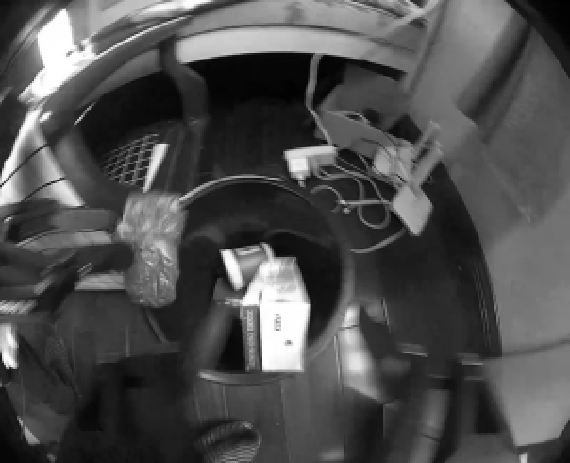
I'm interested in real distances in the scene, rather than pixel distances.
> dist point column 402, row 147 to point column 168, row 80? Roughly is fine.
roughly 76 cm
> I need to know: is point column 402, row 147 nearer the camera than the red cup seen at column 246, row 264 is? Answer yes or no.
no
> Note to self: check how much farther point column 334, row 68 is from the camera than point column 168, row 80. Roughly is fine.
roughly 21 cm
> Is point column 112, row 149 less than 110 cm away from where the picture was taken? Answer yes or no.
yes
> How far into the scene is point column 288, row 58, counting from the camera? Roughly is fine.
roughly 56 cm
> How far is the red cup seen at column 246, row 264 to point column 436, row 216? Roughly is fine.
roughly 58 cm
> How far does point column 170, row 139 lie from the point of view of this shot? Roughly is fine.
roughly 53 cm
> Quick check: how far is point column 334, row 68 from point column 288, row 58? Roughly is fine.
roughly 18 cm
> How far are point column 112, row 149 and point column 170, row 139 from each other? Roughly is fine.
roughly 25 cm
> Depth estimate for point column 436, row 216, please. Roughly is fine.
roughly 56 cm
